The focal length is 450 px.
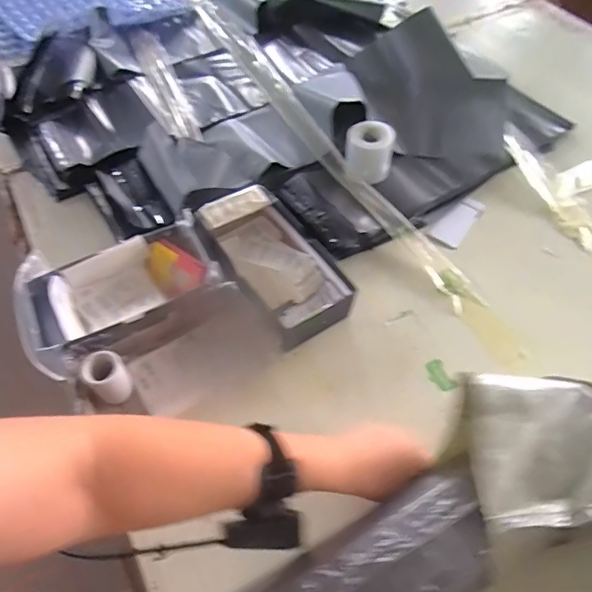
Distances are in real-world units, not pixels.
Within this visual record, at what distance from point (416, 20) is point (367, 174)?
0.290 m

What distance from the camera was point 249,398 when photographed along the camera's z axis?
51.3cm

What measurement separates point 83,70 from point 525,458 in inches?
34.67

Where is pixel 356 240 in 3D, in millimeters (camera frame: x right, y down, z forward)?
(82, -76, 628)

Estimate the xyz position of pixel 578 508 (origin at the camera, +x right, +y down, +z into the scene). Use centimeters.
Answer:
(23.9, 18.1, 38.7)

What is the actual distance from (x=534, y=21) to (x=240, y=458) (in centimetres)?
113.5

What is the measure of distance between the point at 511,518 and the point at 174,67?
0.879m

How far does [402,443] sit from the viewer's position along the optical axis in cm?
43.0

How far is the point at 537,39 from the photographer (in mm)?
1017

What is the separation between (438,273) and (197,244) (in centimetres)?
32.9

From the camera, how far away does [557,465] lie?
1.327ft

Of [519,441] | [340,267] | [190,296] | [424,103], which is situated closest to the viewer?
[519,441]

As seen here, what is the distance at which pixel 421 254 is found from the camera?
63.8 cm

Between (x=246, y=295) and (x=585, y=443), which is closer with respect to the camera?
(x=585, y=443)

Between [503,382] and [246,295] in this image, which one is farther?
[246,295]

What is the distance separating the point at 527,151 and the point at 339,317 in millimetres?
437

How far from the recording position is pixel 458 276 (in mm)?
631

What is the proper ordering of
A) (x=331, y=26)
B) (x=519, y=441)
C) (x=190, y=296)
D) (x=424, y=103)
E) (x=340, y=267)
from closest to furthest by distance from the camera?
(x=519, y=441)
(x=190, y=296)
(x=340, y=267)
(x=424, y=103)
(x=331, y=26)

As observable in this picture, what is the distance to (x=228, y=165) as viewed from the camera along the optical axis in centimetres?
68.6

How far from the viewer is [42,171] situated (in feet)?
2.373

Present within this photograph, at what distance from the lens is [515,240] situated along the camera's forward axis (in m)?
0.678

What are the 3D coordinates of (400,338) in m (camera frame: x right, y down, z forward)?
(0.131, 0.055, 0.576)

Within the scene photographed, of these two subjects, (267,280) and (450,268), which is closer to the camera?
(267,280)
